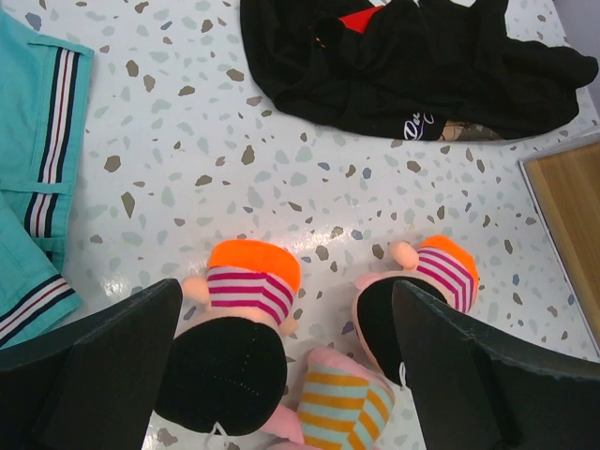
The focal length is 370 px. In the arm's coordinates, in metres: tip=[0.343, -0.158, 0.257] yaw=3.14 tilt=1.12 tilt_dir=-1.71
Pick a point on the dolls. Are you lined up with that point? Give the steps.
Dolls: pixel (245, 292)
Spot straight below the gripper: (238, 307)
Gap right in the picture ≈ 0.005 m
Gap up in the picture ≈ 0.012 m
Picture right, in the arm's axes = (cos(yaw), sin(yaw)) = (cos(3.14), sin(3.14)) = (-1.000, 0.002)
Picture up, in the arm's axes = (-sin(yaw), cos(yaw)) = (-0.002, -1.000)
Move = gap right × picture right + gap up × picture up = 0.005 × (-1.000, 0.002) + 0.012 × (-0.002, -1.000) = (-0.005, -0.012) m
New position = tip + move = (0.343, -0.158) + (-0.005, -0.012) = (0.338, -0.170) m
Length of the move = √((-0.005)² + (-0.012)²) = 0.013 m
Lined up (within 0.02 m)? 0.013 < 0.02, so yes
